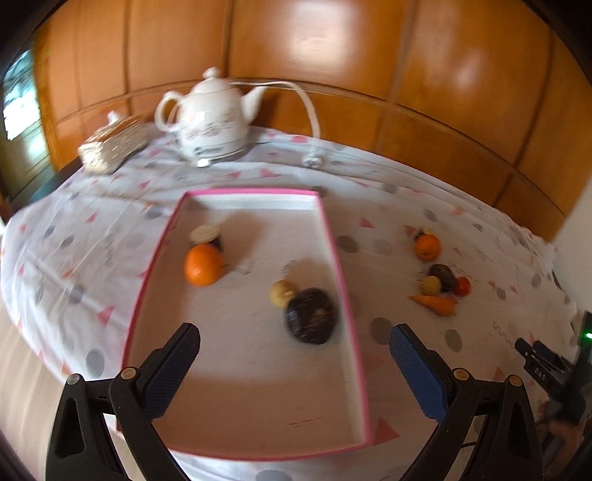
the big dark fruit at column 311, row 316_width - 4.3 centimeters
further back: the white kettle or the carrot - the white kettle
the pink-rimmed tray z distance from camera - 15.8 centimeters
